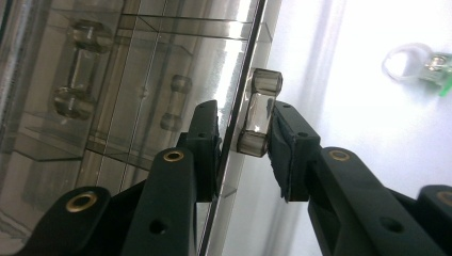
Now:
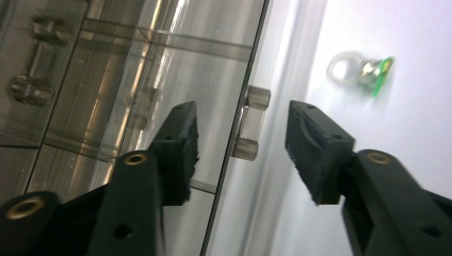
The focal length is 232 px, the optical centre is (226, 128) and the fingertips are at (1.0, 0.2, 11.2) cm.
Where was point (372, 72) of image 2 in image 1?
[443, 68]
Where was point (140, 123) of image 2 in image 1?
[173, 124]
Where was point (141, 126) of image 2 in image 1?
[174, 127]
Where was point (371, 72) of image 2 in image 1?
[442, 67]
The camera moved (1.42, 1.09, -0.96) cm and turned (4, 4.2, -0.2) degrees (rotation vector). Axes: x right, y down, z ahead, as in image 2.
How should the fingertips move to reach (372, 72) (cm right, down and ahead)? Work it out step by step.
Match in image 1: (443, 68)
Lens distortion: small
Corrected for the turn = (443, 68) rotated by (-4, -4.2, 0.2) degrees = (410, 89)
Parallax in x = 410 - 372 = 38 px
Pixels from centre = 410 - 226 = 184 px
Depth = (focal length * move right - pixels from centre * move ahead) / parallax = (232 * 1.42 - 184 * (-0.96)) / 38 = (329.44 - (-176.64)) / 38 = 506.08 / 38 = 13.3 cm
Right of the camera = (x - centre x) * depth / focal length = (372 - 226) * 13.3 / 232 = 8.4 cm
Down from the camera = (y - centre y) * depth / focal length = (72 - 128) * 13.3 / 232 = -3.2 cm
From the fingertips = (right, down, depth) - fingertips = (8.4, -3.2, 13.3) - (1.0, 0.2, 11.2) = (7.4, -3.4, 2.1) cm
Between the fingers? no
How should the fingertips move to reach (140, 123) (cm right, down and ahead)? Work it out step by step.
Match in image 1: (173, 124)
Lens distortion: small
Corrected for the turn = (173, 124) rotated by (-4, -4.2, 0.2) degrees = (155, 140)
Parallax in y = 140 - 123 = 17 px
Pixels from centre = 140 - 128 = 12 px
Depth = (focal length * move down - pixels from centre * move ahead) / parallax = (232 * 1.09 - 12 * (-0.96)) / 17 = (252.88 - (-11.52)) / 17 = 264.4 / 17 = 15.6 cm
Right of the camera = (x - centre x) * depth / focal length = (140 - 226) * 15.6 / 232 = -5.8 cm
Down from the camera = (y - centre y) * depth / focal length = (123 - 128) * 15.6 / 232 = -0.3 cm
From the fingertips = (right, down, depth) - fingertips = (-5.8, -0.3, 15.6) - (1.0, 0.2, 11.2) = (-6.8, -0.5, 4.4) cm
Between the fingers? no
